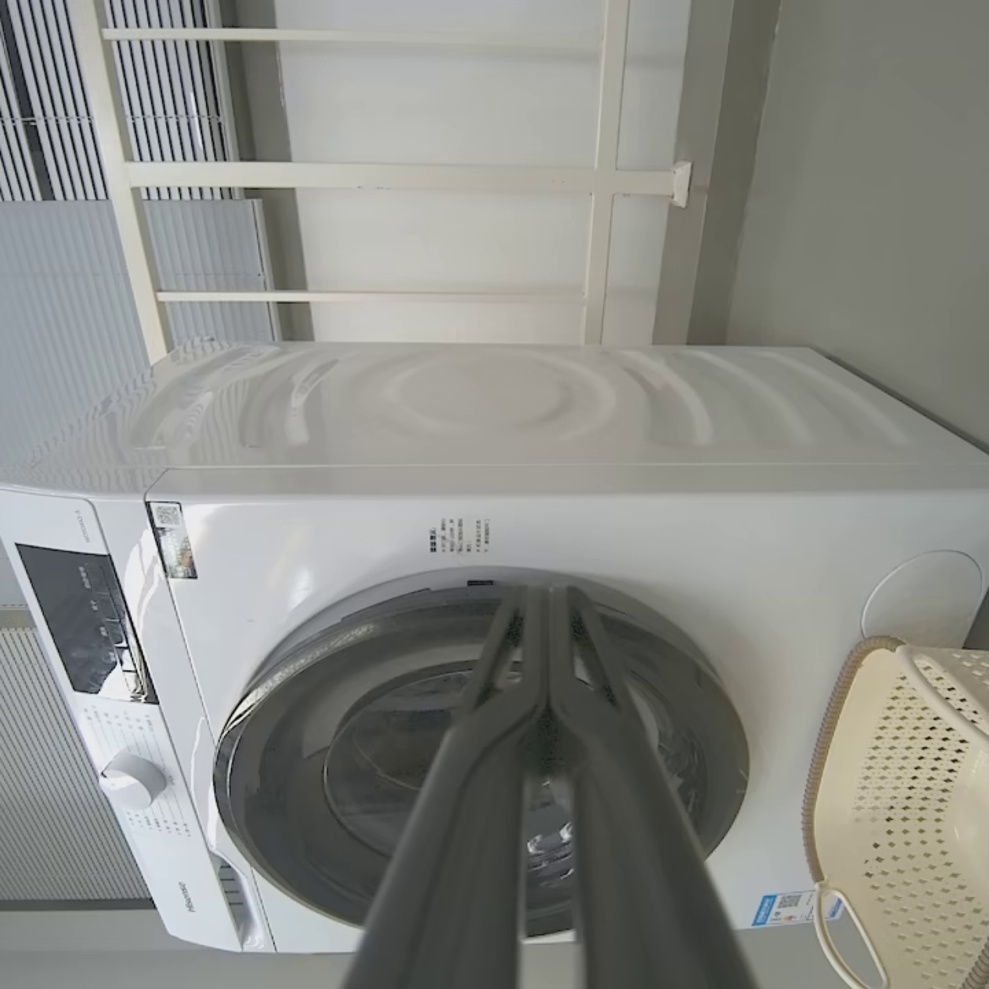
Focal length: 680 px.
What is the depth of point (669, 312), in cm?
118.8
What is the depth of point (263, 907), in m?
0.65
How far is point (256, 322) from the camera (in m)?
1.19
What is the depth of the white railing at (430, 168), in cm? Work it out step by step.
Actual size: about 77.7 cm
Edges: (106, 180), (615, 162)
Size in the image = sqrt((615 - 106)^2 + (180 - 162)^2) = 509 px
Depth = focal length * actual size / size in the image = 680 * 77.7 / 509 = 103.8 cm
